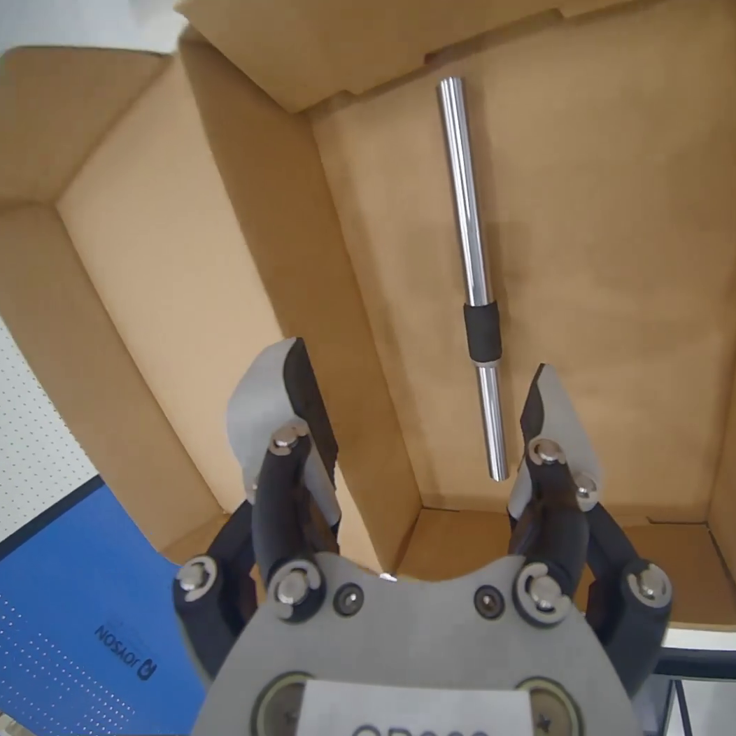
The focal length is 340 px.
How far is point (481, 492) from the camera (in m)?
0.246
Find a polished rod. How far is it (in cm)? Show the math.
Pixel: (474, 277)
Edges: (454, 77), (501, 481)
Size in pixels = sqrt((501 - 454)^2 + (481 - 77)^2) = 407 px
Actual size: about 21.7 cm
Distance from the camera = focal length * actual size / size in pixels = 340 * 21.7 / 407 = 18.1 cm
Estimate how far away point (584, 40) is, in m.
0.128
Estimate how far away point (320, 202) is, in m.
0.187
